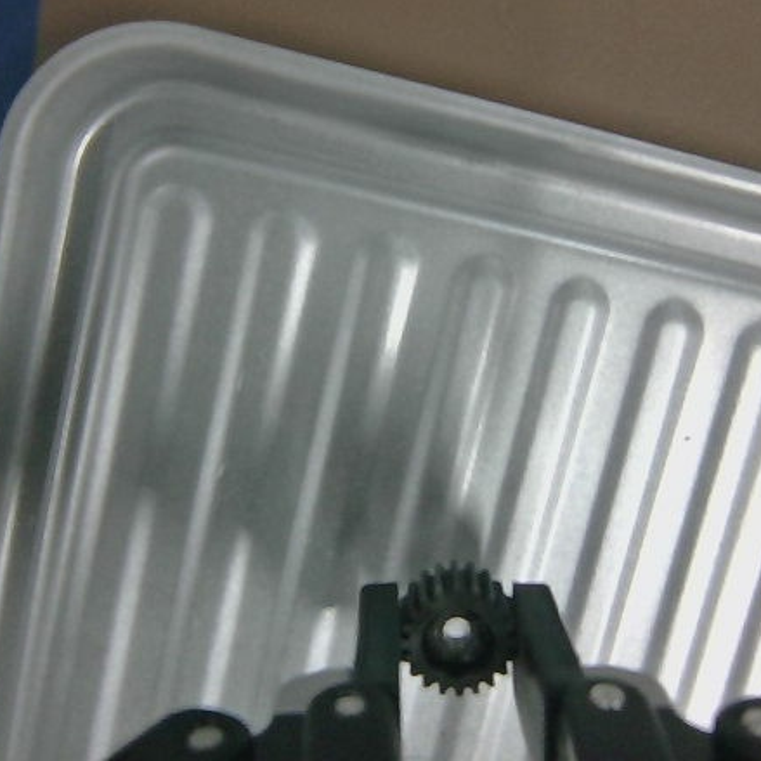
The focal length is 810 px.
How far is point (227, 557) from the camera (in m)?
0.161
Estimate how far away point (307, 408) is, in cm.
15.8
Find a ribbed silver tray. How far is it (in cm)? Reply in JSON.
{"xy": [325, 328], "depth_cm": 15.6}
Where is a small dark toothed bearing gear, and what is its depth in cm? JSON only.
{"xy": [455, 612], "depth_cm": 14.5}
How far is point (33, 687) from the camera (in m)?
0.160
